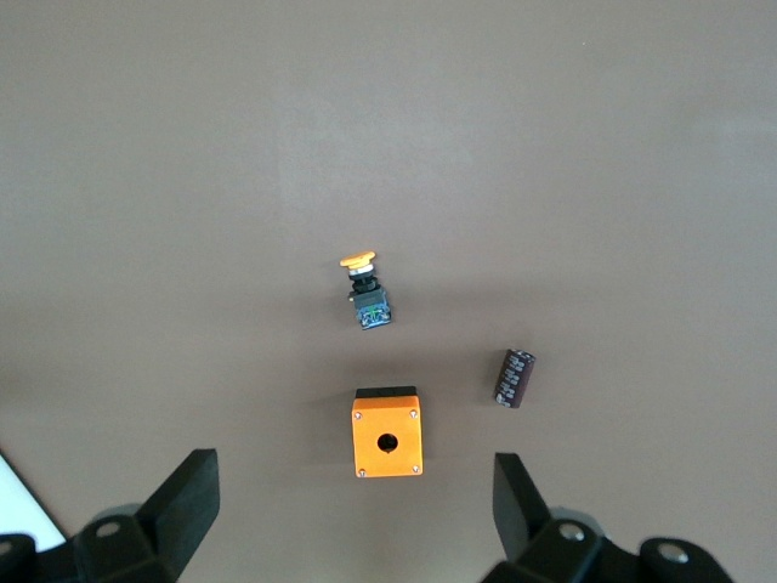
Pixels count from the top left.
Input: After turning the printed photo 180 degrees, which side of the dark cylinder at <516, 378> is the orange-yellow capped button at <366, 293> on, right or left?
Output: Right
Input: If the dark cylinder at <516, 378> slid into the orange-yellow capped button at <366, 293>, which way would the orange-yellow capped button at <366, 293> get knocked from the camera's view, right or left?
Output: Left
